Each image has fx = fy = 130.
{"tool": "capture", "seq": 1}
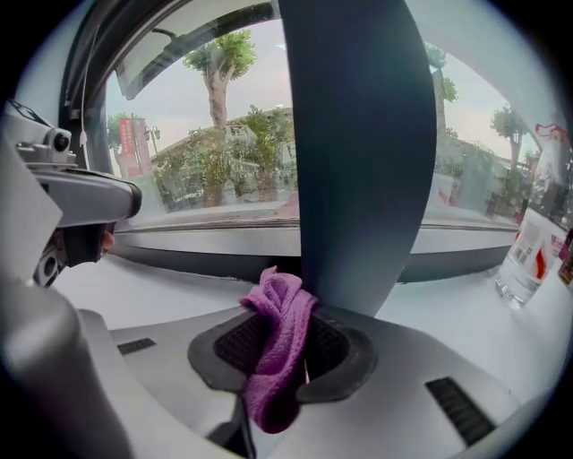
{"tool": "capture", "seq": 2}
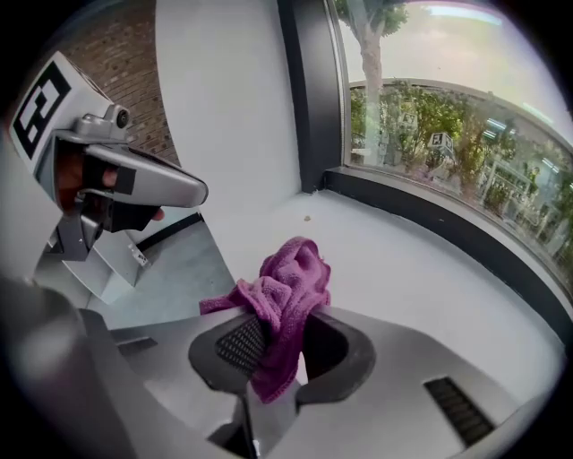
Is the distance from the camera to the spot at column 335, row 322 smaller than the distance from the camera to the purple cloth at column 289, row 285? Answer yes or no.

yes

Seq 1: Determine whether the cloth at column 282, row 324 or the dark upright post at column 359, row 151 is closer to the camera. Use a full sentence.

Between the dark upright post at column 359, row 151 and the cloth at column 282, row 324, the nearer to the camera turns out to be the dark upright post.

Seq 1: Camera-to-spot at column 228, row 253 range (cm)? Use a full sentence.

Judging by eye, the spot at column 228, row 253 is 17.1 centimeters from the camera.

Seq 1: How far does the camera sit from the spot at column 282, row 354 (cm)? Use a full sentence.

The estimated depth of the spot at column 282, row 354 from the camera is 7.4 centimeters.

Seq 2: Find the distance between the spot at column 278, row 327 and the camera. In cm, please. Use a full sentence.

Looking through the camera, the spot at column 278, row 327 is about 7.8 centimeters away.

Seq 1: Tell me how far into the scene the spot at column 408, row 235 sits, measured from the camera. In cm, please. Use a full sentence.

In camera coordinates, the spot at column 408, row 235 has a depth of 6.9 centimeters.

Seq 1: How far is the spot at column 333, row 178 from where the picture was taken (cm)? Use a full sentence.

The distance between the lens and the spot at column 333, row 178 is 6.3 centimeters.

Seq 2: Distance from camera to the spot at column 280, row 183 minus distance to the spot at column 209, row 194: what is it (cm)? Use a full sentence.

Depth-wise, the spot at column 280, row 183 exceeds the spot at column 209, row 194 by 8.5 centimeters.

